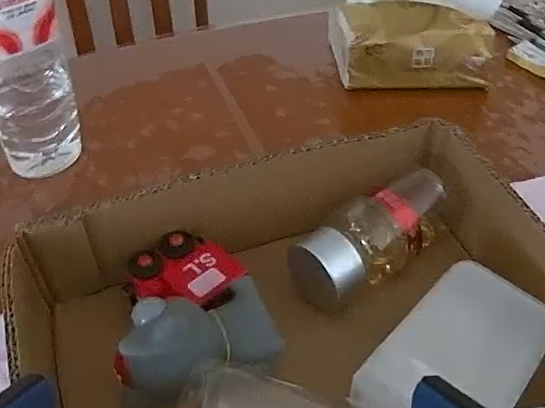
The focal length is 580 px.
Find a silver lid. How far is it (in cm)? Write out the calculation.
Pixel: (329, 266)
Opposite edges: (302, 238), (347, 298)
Size in the image = sqrt((347 - 302)**2 + (298 - 238)**2) = 75 px
Actual size ~ 3.6 cm
Depth = focal length * actual size / size in the image = 580 * 3.6 / 75 = 27.8 cm
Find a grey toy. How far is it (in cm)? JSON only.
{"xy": [190, 349], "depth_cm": 23.8}
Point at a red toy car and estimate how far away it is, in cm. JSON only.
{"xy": [190, 271], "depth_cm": 28.9}
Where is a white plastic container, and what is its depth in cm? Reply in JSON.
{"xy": [459, 345], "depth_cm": 22.6}
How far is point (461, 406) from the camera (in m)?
0.113
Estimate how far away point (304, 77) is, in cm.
48.5
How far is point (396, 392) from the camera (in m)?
0.218
